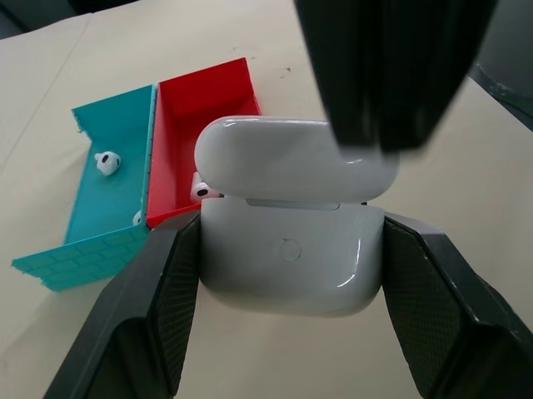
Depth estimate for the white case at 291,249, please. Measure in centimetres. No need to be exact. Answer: Estimated at 8 cm.
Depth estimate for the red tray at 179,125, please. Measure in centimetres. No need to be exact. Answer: Estimated at 32 cm.
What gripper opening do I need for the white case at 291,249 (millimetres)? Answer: Approximately 49 mm.
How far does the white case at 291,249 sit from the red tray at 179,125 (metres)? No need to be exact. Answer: Roughly 0.27 m.
